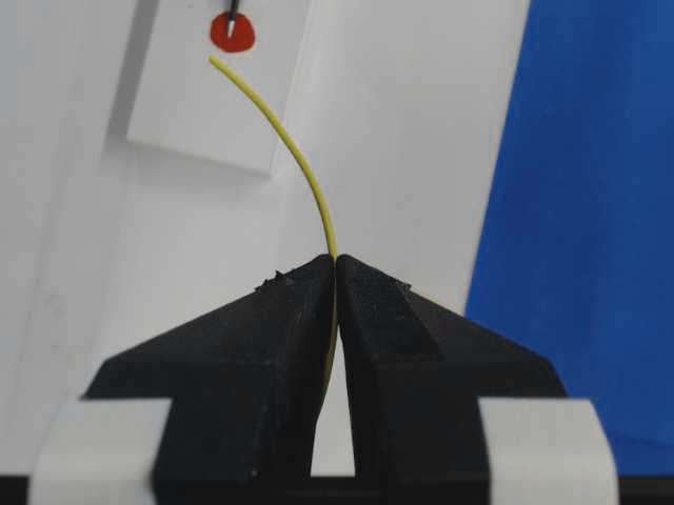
**From where the camera sits, does the point at (139, 369) lie nearer than the point at (616, 417)? Format: JSON**
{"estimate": true}

**what depth is the point at (76, 198) at
(Unit: centimetres) Round it. Format: JSON**
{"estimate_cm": 26}

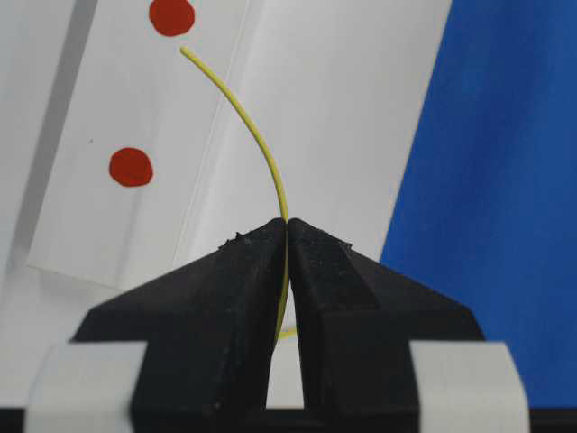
**From where the camera sits, does the point at (552, 164) lie nearer than the point at (170, 37)? Format: JSON**
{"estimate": false}

**what depth is the point at (178, 201) at
(Unit: centimetres) Round it. Format: JSON**
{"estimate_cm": 23}

